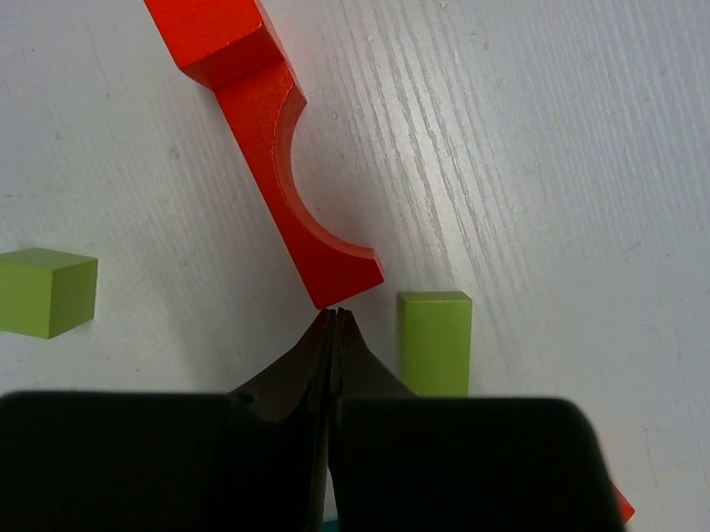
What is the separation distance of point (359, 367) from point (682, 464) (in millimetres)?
165

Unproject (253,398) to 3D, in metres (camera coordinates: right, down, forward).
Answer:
(-0.018, 0.022, 0.076)

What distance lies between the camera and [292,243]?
0.456 ft

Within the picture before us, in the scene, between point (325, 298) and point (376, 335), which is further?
point (376, 335)

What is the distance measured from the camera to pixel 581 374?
0.17 metres

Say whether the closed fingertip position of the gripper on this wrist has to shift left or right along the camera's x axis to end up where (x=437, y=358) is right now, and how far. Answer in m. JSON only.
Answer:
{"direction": "right", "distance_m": 0.036}

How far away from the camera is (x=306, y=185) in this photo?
16.0 centimetres

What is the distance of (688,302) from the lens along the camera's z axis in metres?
0.16

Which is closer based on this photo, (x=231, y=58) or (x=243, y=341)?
(x=231, y=58)

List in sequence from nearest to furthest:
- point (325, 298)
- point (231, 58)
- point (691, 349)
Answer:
point (231, 58), point (325, 298), point (691, 349)

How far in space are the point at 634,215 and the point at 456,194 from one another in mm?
66

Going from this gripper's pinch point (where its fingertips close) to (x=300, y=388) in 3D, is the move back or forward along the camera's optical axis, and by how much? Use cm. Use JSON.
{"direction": "back", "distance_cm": 6.7}

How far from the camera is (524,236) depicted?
0.16 meters

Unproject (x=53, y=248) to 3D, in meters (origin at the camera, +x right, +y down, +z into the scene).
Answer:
(-0.118, -0.009, 0.168)

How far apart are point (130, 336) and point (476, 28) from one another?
0.17 m

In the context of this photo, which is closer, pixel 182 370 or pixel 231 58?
pixel 231 58

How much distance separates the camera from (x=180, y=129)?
0.518 feet

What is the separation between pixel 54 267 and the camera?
147 millimetres

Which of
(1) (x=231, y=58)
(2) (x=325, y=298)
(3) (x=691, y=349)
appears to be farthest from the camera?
(3) (x=691, y=349)

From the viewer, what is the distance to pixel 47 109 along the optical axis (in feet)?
0.52

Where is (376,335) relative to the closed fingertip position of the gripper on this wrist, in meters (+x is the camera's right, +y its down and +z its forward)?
(0.015, 0.008, 0.020)

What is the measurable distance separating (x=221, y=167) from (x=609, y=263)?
0.15 meters

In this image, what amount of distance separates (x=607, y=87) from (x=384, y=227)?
92 mm

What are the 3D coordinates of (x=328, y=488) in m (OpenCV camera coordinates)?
(-0.004, 0.031, 0.061)

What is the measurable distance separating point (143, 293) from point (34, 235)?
1.86 inches

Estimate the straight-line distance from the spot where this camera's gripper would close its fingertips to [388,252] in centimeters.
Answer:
3.4

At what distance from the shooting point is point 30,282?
0.14m
